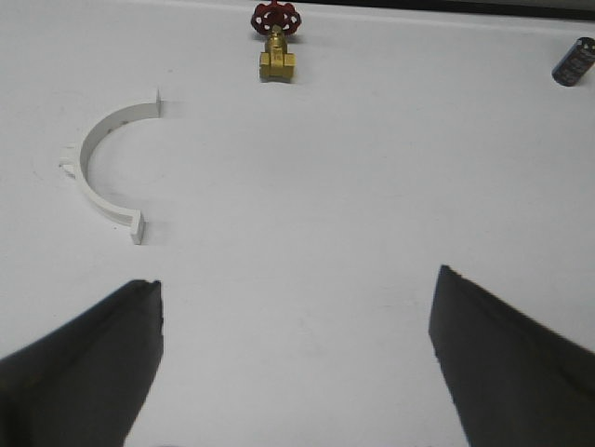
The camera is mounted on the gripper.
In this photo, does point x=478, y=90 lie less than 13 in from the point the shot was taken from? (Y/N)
N
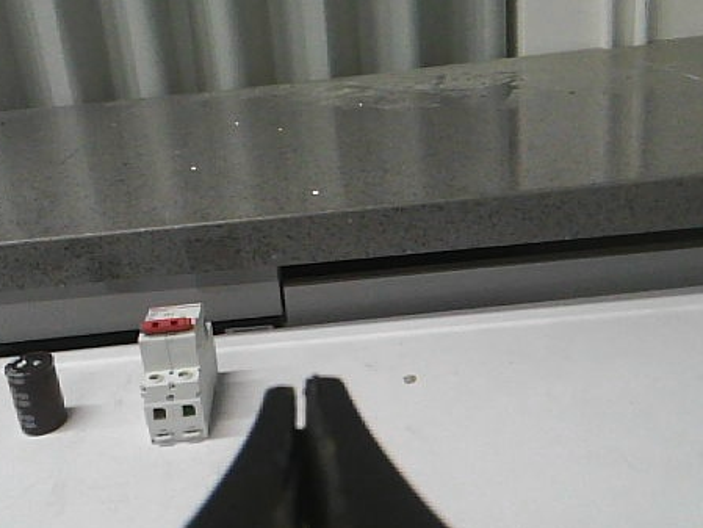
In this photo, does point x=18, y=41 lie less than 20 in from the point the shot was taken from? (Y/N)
N
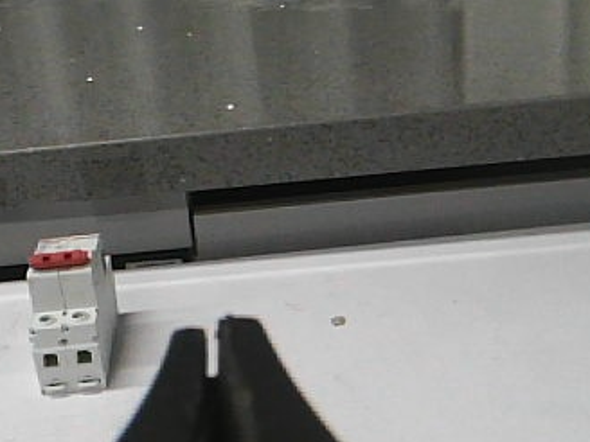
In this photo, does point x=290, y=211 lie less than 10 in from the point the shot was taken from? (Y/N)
N
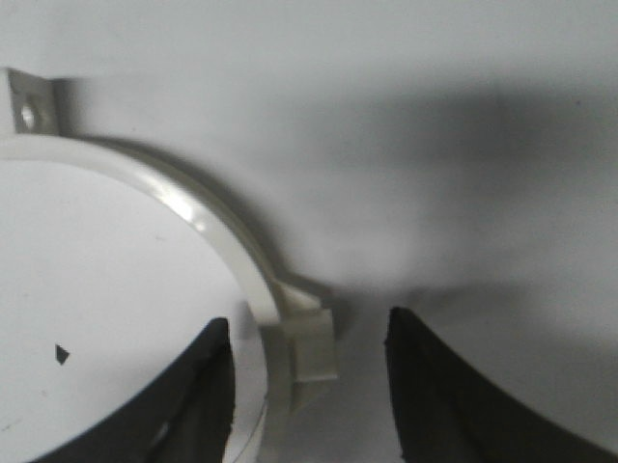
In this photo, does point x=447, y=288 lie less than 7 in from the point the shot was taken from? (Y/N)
Y
